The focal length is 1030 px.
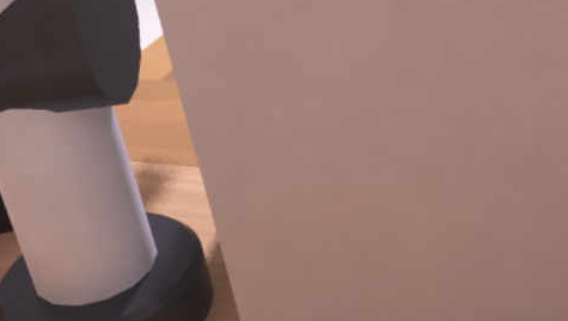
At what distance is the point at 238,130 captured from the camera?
1.496ft

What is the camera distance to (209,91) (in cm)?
44.8

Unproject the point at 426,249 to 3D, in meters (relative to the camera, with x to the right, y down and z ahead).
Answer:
(0.065, 0.041, 0.477)

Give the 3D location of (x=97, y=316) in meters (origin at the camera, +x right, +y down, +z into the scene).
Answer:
(-0.094, 0.079, 0.513)

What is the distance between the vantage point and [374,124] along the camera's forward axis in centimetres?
44.8

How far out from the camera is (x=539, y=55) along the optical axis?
426mm

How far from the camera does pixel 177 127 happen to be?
2.538 ft

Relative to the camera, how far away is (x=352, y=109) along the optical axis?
446mm

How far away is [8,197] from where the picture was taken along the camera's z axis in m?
0.51

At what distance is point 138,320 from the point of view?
0.51m

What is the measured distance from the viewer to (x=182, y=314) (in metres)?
0.53

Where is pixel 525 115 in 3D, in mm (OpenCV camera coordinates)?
(101, -19, 440)
